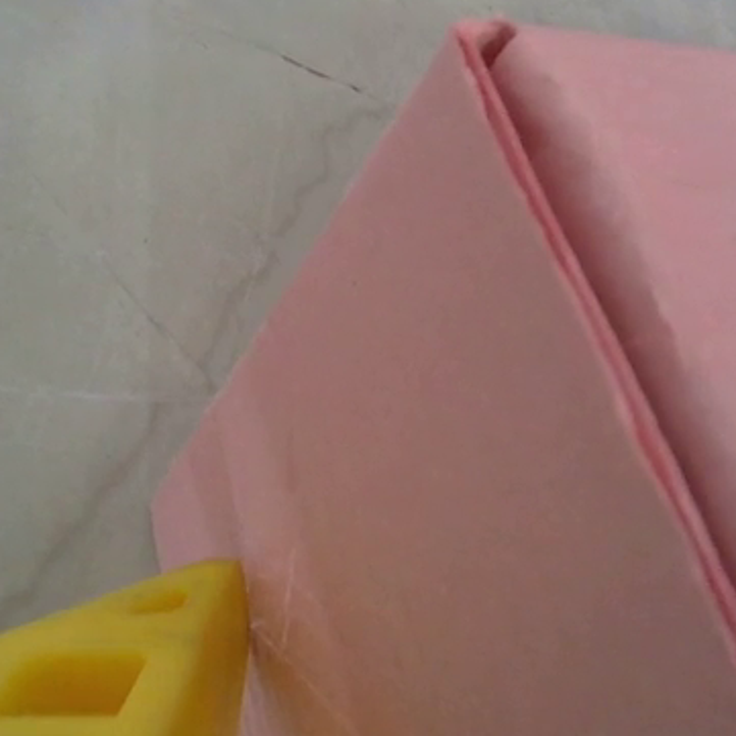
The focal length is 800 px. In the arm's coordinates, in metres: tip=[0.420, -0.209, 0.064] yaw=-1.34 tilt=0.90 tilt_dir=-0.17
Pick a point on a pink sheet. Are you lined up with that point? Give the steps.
Pink sheet: pixel (496, 604)
Where the gripper would land if lowered vertically: (358, 605)
Error right in the picture: about -0.006 m (measured in the arm's xy plane; from this camera angle, the point appears right of the landing spot)
Error up in the picture: about 0.000 m
Picture right, in the arm's axes = (cos(yaw), sin(yaw)) = (cos(-1.34), sin(-1.34)) = (0.229, -0.973)
Picture up, in the arm's axes = (-sin(yaw), cos(yaw)) = (0.973, 0.229)
Move = error right * picture right + error up * picture up = -0.006 * (0.229, -0.973) + 0.000 * (0.973, 0.229) = (-0.001, 0.006) m
New position = tip + move = (0.420, -0.209) + (-0.001, 0.006) = (0.419, -0.203) m
Length of the move = sqrt((-0.001)^2 + 0.006^2) = 0.006 m
Lined up (within 0.02 m)? 0.006 < 0.02, so yes
